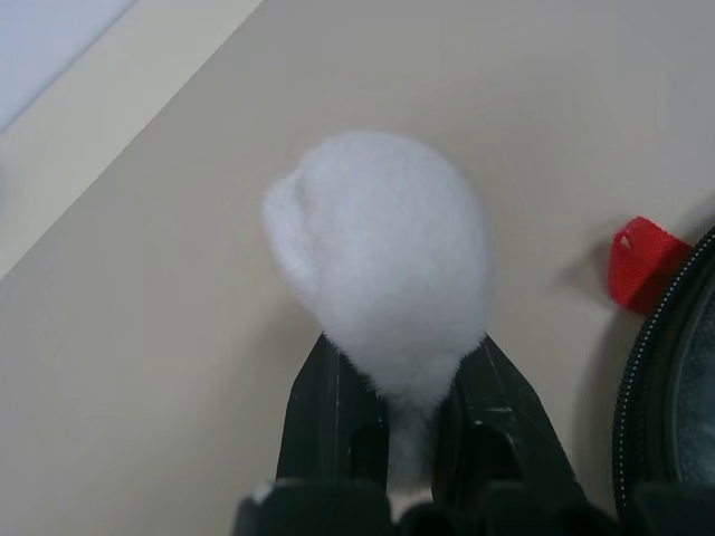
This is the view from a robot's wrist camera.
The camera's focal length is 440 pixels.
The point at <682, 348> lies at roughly 11.6 centimetres from the camera.
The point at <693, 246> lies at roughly 12.8 centimetres from the camera.
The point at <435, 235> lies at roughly 6.6 centimetres from the camera.
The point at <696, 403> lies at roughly 11.1 centimetres from the camera.
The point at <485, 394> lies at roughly 6.4 centimetres from the camera.
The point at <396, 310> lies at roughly 6.4 centimetres from the camera.
